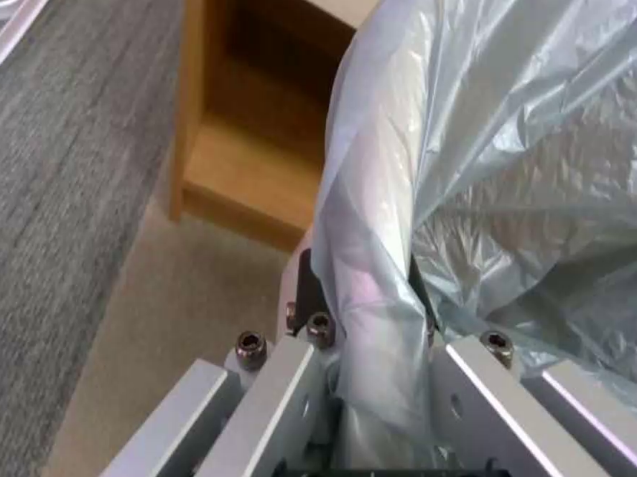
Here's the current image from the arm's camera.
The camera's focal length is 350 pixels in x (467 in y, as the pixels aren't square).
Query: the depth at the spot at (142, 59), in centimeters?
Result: Approx. 53.0 cm.
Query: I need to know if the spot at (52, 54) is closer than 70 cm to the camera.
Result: Yes.
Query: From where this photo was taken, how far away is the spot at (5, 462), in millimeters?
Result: Approx. 304 mm.
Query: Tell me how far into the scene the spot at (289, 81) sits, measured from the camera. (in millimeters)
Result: Approx. 539 mm.
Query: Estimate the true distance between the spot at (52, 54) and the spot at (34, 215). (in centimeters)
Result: Approx. 19.6 cm.
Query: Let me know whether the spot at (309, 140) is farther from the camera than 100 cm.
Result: No.
